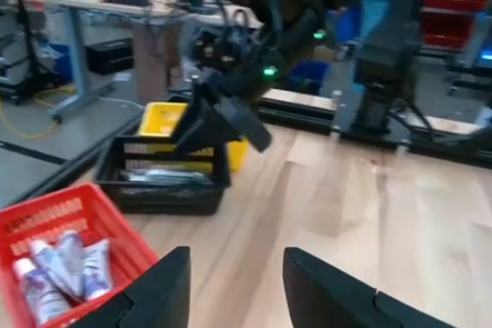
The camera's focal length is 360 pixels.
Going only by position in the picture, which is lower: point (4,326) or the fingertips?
point (4,326)
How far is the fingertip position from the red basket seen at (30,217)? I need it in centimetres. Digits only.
30.9
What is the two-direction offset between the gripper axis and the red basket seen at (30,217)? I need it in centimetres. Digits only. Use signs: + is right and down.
[-18.6, 7.9]
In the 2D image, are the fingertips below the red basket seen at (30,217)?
yes
